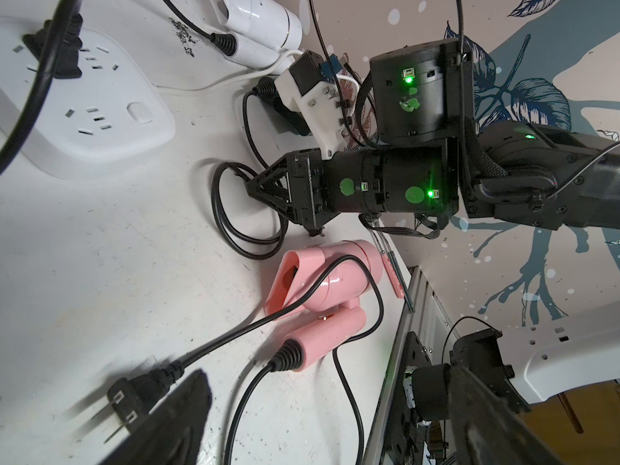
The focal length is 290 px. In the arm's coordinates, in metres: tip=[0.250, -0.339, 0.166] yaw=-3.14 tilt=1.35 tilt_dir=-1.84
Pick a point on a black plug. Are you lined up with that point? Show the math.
Black plug: pixel (133, 396)
Spot straight below the gripper: (124, 435)
Offset right in the picture ≈ -0.010 m, after correcting for the viewing angle (in raw pixels, the point is right of the landing spot)
Offset up in the picture ≈ 0.014 m
Picture right, in the arm's axes = (cos(yaw), sin(yaw)) = (cos(-3.14), sin(-3.14)) = (-1.000, -0.002)
Picture up, in the arm's axes = (-sin(yaw), cos(yaw)) = (0.002, -1.000)
Move = offset right × picture right + offset up × picture up = -0.010 × (-1.000, -0.002) + 0.014 × (0.002, -1.000) = (0.010, -0.014) m
New position = tip + move = (0.250, -0.339) + (0.010, -0.014) = (0.260, -0.353) m
Length of the move = √(0.010² + (-0.014)²) = 0.017 m
Lined up (within 0.02 m)? 0.017 < 0.02, so yes
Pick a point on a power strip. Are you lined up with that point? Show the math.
Power strip: pixel (104, 123)
Spot straight below the gripper: (124, 435)
Offset right in the picture ≈ -0.099 m
Offset up in the picture ≈ 0.151 m
Picture right, in the arm's axes = (cos(yaw), sin(yaw)) = (cos(-3.14), sin(-3.14)) = (-1.000, -0.002)
Picture up, in the arm's axes = (-sin(yaw), cos(yaw)) = (0.002, -1.000)
Move = offset right × picture right + offset up × picture up = -0.099 × (-1.000, -0.002) + 0.151 × (0.002, -1.000) = (0.099, -0.151) m
New position = tip + move = (0.250, -0.339) + (0.099, -0.151) = (0.349, -0.490) m
Length of the move = √(0.099² + (-0.151)²) = 0.181 m
Lined up (within 0.02 m)? 0.181 ≥ 0.02, so no
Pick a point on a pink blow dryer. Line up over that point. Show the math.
Pink blow dryer: pixel (333, 301)
Spot straight below the gripper: (124, 435)
Offset right in the picture ≈ 0.138 m
Offset up in the picture ≈ 0.121 m
Picture right, in the arm's axes = (cos(yaw), sin(yaw)) = (cos(-3.14), sin(-3.14)) = (-1.000, -0.002)
Picture up, in the arm's axes = (-sin(yaw), cos(yaw)) = (0.002, -1.000)
Move = offset right × picture right + offset up × picture up = 0.138 × (-1.000, -0.002) + 0.121 × (0.002, -1.000) = (-0.138, -0.121) m
New position = tip + move = (0.250, -0.339) + (-0.138, -0.121) = (0.112, -0.460) m
Length of the move = √((-0.138)² + (-0.121)²) = 0.184 m
Lined up before the move (within 0.02 m)? 0.184 ≥ 0.02, so no
